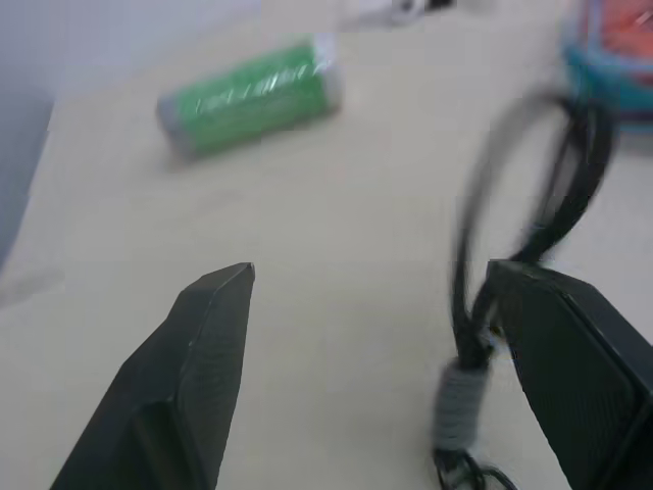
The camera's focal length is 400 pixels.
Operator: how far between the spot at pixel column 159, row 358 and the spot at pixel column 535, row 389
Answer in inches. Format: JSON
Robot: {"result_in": 2.7}
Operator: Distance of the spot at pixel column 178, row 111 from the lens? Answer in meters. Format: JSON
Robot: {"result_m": 0.335}
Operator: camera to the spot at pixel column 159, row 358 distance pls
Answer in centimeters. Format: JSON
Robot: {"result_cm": 6.1}
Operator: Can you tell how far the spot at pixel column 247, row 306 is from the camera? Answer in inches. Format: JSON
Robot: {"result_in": 3.8}
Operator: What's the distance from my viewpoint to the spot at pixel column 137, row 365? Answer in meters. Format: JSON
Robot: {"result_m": 0.061}
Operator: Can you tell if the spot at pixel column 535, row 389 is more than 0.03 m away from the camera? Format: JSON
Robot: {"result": true}
